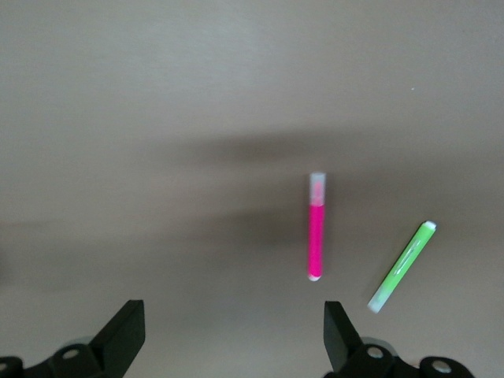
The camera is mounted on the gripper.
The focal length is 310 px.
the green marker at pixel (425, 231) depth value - 14 inches
